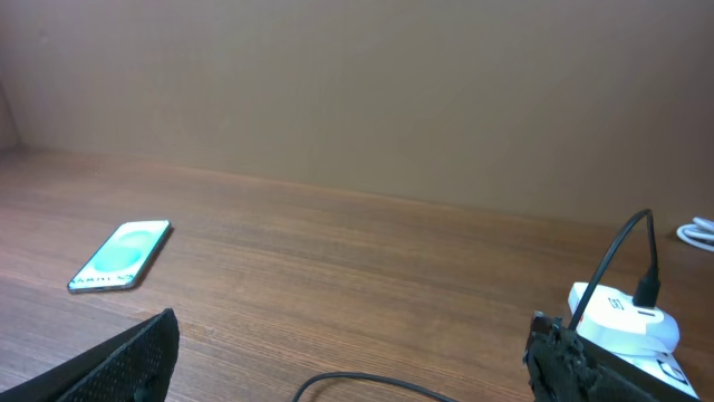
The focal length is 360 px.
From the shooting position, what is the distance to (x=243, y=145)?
0.687m

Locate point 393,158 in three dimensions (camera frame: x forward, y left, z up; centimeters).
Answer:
(61.3, -6.7, 7.1)

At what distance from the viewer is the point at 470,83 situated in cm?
53.2

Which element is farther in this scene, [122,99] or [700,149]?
[122,99]

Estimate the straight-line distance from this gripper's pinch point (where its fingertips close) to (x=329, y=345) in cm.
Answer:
25.7

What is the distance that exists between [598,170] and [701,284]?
185 mm

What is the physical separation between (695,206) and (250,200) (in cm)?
67.1

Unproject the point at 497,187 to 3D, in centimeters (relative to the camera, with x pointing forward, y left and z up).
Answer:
(58.4, -23.2, 2.1)

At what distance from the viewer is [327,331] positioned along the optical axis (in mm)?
347

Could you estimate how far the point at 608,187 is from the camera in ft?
1.765

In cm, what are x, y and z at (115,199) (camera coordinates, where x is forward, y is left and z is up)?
(59.3, 39.3, 0.1)

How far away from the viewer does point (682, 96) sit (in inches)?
18.47

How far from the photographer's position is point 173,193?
2.029ft

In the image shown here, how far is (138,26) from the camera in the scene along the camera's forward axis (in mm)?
646

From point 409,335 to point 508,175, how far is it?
0.341 m

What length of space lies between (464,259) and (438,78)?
0.270 m

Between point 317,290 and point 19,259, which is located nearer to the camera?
point 317,290

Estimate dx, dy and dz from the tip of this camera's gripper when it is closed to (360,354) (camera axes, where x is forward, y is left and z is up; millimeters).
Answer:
(228, -7, -103)

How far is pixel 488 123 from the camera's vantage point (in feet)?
1.797

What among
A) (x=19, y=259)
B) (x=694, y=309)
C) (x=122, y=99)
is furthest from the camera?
(x=122, y=99)

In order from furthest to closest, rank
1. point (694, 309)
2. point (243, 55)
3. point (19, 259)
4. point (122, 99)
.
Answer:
1. point (122, 99)
2. point (243, 55)
3. point (19, 259)
4. point (694, 309)

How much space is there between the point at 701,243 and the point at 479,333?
409mm

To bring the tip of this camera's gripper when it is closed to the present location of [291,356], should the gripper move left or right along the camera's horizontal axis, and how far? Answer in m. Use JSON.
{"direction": "left", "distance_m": 0.054}

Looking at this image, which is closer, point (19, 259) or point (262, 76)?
point (19, 259)

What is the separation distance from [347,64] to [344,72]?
0.013 metres

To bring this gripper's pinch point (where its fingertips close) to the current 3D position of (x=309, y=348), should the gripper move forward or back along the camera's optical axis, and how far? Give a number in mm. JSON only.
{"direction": "forward", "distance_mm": 231}

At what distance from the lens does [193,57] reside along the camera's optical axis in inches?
25.24
